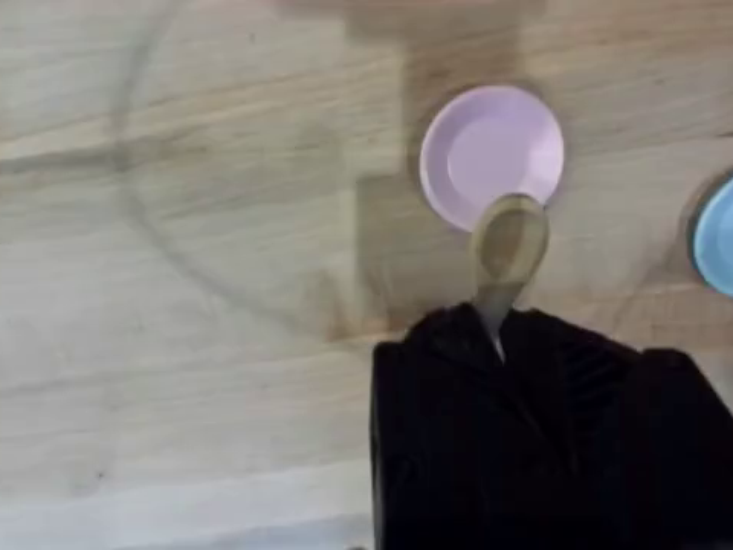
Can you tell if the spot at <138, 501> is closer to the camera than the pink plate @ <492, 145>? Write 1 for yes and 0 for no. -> 0
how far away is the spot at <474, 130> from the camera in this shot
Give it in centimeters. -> In camera coordinates, the spot at <474, 130> has a depth of 30 centimeters.
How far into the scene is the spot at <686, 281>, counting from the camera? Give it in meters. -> The spot at <686, 281> lies at roughly 0.35 meters from the camera.
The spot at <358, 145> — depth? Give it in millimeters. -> The range from the camera to the spot at <358, 145> is 313 millimeters.
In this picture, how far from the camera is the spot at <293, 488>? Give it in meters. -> The distance from the camera to the spot at <293, 488> is 0.39 meters.
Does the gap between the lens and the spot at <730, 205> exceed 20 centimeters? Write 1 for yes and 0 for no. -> 1
